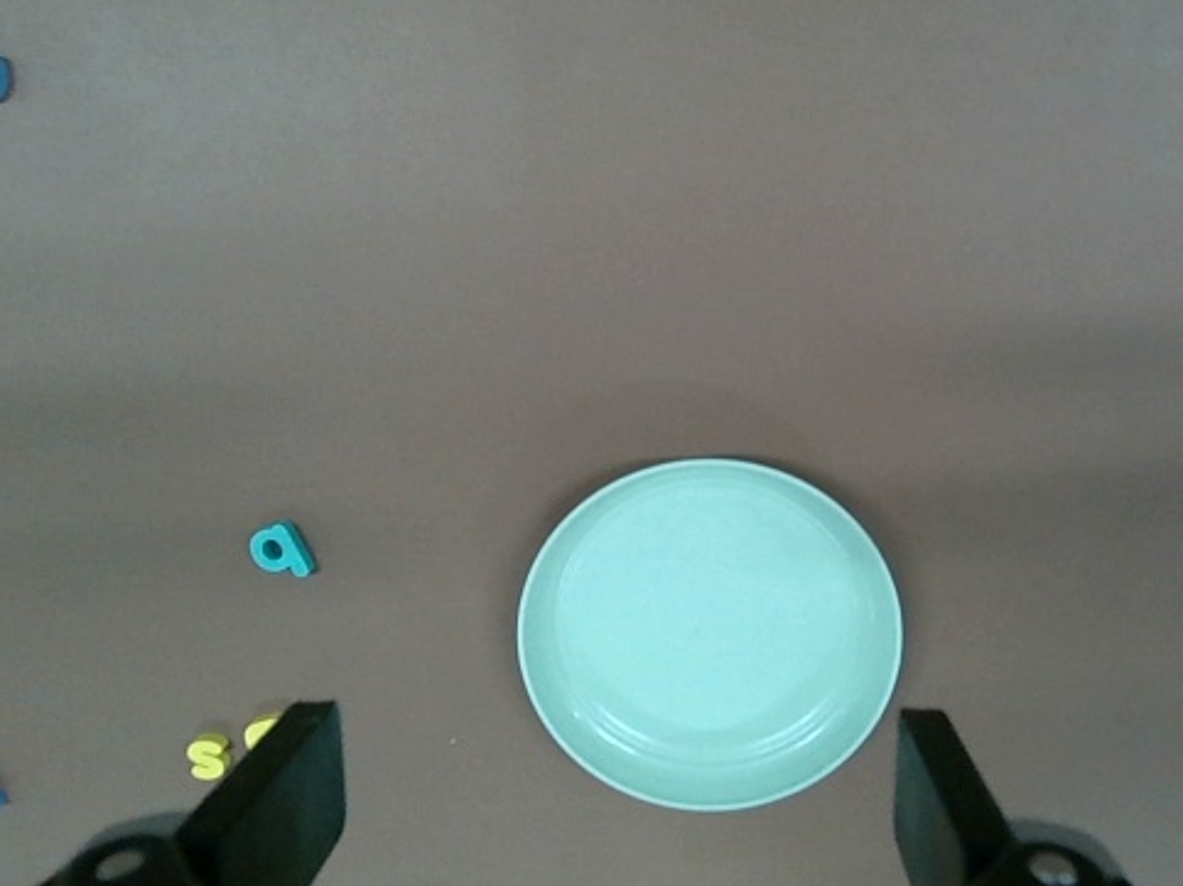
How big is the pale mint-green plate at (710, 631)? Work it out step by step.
Physical size: about 19.7 cm
Edges: (519, 634), (899, 634)
Size in the image = 899 - 519 = 380 px
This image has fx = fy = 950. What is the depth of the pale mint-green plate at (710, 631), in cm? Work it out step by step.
Distance = focal length * physical size / size in the image = 950 * 19.7 / 380 = 49.2 cm
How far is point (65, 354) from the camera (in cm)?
48.4
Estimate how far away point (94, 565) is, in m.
0.510
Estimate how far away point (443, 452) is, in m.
0.493
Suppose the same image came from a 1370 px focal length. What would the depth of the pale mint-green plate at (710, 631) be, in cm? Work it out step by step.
Distance = focal length * physical size / size in the image = 1370 * 19.7 / 380 = 71.0 cm
